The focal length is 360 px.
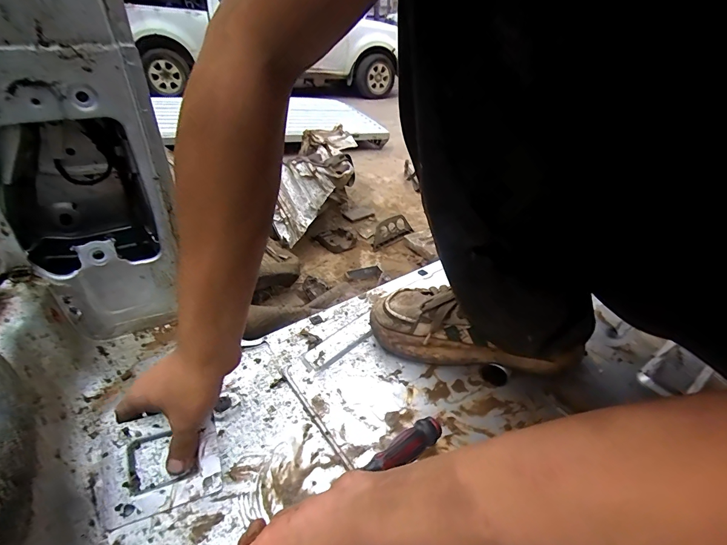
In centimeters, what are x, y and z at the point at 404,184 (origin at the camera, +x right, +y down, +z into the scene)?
(32.1, -69.2, 279.8)

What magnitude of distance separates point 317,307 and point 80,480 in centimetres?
119.8

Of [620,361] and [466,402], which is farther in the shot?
[620,361]

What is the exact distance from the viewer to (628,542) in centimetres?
16.0

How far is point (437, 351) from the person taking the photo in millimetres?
456

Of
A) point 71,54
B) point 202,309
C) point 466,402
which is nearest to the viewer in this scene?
point 202,309

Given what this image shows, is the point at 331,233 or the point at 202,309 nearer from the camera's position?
the point at 202,309

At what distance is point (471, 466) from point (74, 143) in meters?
0.52

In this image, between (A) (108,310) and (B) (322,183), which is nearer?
(A) (108,310)

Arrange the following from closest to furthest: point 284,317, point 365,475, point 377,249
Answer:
point 365,475 < point 284,317 < point 377,249

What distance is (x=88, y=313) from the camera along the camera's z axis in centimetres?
44.0

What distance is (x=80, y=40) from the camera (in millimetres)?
312

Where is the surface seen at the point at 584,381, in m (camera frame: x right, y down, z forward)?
(0.278, 0.138, 0.448)

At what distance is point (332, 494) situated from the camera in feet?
0.74

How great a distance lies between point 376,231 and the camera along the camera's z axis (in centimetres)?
214.5

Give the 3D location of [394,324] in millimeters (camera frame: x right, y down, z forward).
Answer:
(40, 66, 455)

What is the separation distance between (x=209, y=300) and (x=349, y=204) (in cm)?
219.1

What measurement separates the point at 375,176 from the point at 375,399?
257.1 cm

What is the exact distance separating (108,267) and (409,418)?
399mm

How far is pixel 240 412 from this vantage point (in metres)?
0.40

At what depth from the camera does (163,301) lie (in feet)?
1.60

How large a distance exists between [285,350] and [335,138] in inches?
101.08

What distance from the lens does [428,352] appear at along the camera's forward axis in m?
0.46
